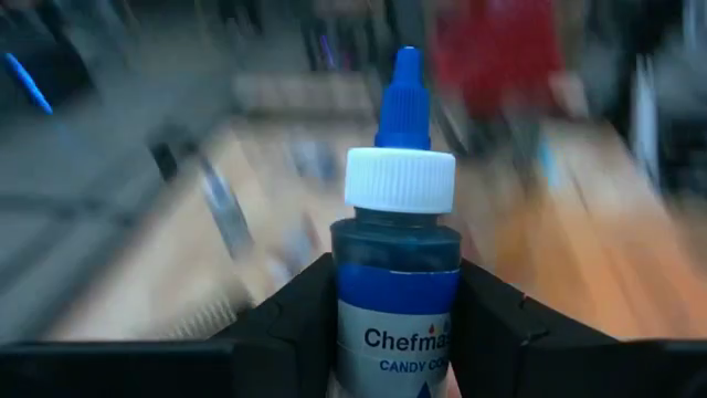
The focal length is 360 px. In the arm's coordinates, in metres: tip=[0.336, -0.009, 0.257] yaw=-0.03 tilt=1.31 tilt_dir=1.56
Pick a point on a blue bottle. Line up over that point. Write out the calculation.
Blue bottle: at (396, 252)
Spot straight below the gripper: (388, 264)
Error right in the image ≈ 0.000 m
Error up in the image ≈ -0.023 m (as if seen from straight overhead; perspective puts the point's pixel above the landing spot)
Image right, in the arm's axes = (cos(yaw), sin(yaw)) = (cos(-0.03), sin(-0.03)) = (1.000, -0.030)
Image up, in the arm's axes = (-sin(yaw), cos(yaw)) = (0.030, 1.000)
Move = error right · image right + error up · image up = 0.000 · (1.000, -0.030) + (-0.023) · (0.030, 1.000) = (-0.001, -0.023) m
Goal = tip + move = (0.336, -0.009) + (-0.001, -0.023) = (0.335, -0.032) m
Length of the move = √((-0.001)² + (-0.023)²) = 0.023 m
Lined up to begin with (within 0.02 m)? 0.023 ≥ 0.02, so no
